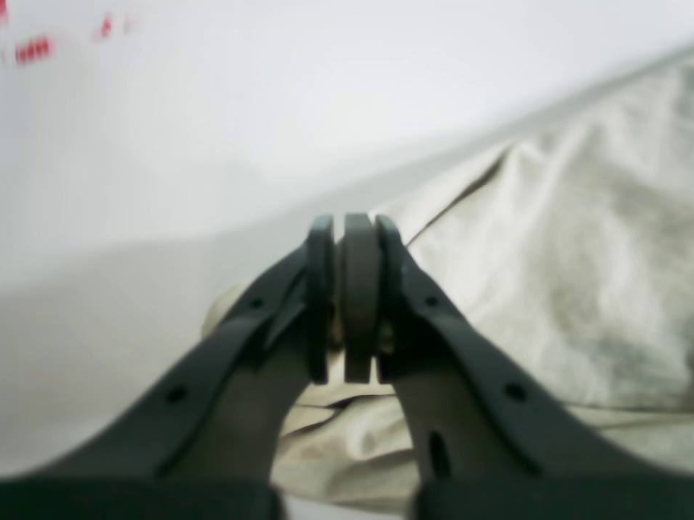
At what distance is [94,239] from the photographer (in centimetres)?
21.8

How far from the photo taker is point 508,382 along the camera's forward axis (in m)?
0.07

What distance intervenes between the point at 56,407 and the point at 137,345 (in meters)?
0.07

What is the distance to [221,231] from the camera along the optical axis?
8.38 inches

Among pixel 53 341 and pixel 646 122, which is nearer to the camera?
pixel 646 122

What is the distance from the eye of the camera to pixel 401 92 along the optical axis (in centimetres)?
19.0

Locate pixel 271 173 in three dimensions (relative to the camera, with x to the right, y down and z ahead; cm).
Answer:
(-3.9, -4.5, 20.5)

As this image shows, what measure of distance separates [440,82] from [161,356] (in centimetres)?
20.8

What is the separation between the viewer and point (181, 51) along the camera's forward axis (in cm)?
19.2

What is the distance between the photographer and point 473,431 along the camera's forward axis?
64mm

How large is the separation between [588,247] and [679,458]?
0.347ft

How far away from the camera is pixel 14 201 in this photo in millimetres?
221

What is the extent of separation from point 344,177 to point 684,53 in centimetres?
15.6

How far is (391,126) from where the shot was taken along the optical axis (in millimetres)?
193

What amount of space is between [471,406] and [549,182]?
0.491 feet

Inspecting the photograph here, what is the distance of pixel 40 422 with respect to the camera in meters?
0.24

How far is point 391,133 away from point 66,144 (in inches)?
6.74

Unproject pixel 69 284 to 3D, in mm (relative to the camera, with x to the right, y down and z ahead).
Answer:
(-159, 14, 225)

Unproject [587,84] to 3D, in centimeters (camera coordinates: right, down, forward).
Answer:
(10.7, -7.8, 17.3)
